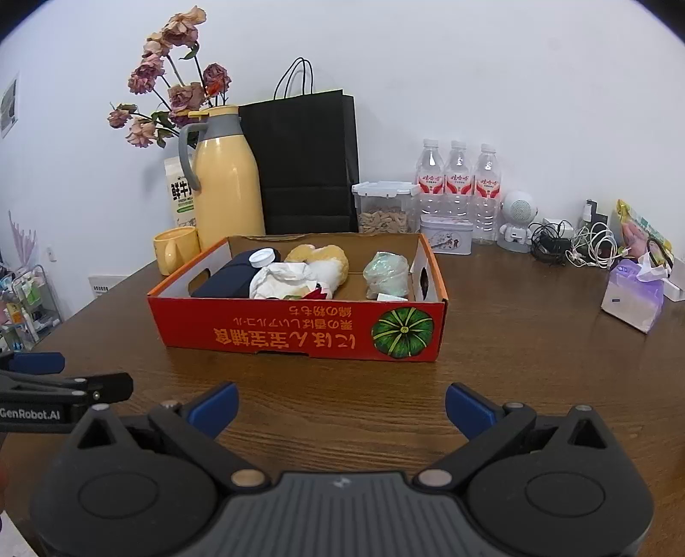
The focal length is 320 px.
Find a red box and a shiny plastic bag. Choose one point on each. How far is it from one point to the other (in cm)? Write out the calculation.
Red box: pixel (350, 325), depth ≈ 29.9 cm
Shiny plastic bag: pixel (386, 275), depth ≈ 39.8 cm
Offset in the image plane ≈ 7.4 cm
Depth offset = 39.8 - 29.9 = 9.9 cm
Distance = √(offset in the image plane² + depth offset²) = √(7.4² + 9.9²) = 12.4 cm
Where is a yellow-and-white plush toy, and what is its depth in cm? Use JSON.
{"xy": [329, 264], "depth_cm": 42.8}
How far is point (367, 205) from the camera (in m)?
0.596
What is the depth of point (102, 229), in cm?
95.6
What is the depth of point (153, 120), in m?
0.555
